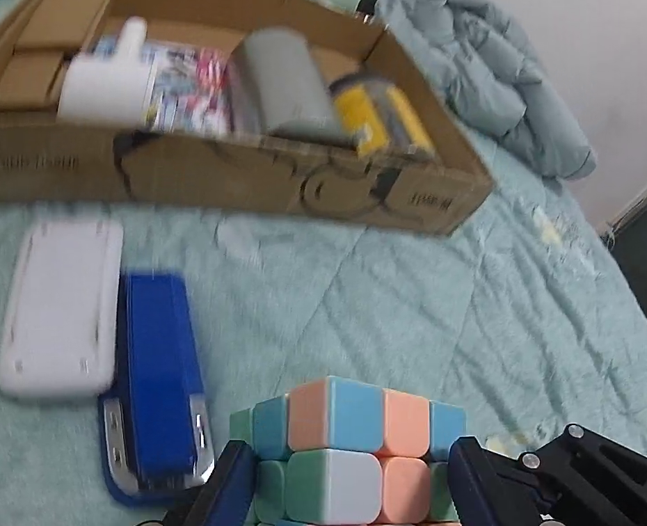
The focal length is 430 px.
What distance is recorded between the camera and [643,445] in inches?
13.88

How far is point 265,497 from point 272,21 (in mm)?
575

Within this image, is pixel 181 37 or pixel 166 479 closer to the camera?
pixel 166 479

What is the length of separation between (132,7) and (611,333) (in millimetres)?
747

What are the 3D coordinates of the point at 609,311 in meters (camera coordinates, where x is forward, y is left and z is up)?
(0.501, -0.398, -0.053)

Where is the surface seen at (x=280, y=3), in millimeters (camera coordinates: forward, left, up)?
(500, 62, 352)

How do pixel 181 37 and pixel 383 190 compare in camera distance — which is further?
pixel 181 37

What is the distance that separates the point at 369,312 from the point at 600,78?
1.587m

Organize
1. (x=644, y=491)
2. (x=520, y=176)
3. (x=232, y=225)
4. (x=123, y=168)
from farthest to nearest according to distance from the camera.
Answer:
(x=520, y=176) > (x=232, y=225) > (x=123, y=168) > (x=644, y=491)

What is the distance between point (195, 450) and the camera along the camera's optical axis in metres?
0.163

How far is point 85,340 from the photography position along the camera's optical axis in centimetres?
18.8

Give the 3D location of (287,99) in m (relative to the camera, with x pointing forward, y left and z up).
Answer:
(0.290, 0.026, 0.117)

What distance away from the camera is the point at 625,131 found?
5.018 ft

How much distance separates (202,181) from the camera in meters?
0.284

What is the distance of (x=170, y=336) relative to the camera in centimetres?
19.4

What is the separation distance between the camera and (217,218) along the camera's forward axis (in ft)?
1.004

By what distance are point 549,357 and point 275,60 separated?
362 millimetres

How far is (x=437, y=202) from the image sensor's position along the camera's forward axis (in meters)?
0.368

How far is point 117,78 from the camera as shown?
0.722 ft

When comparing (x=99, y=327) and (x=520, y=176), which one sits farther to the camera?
(x=520, y=176)

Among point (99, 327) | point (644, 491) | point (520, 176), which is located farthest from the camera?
point (520, 176)

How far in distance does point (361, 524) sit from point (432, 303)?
0.854ft

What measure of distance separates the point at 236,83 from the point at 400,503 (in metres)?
0.335
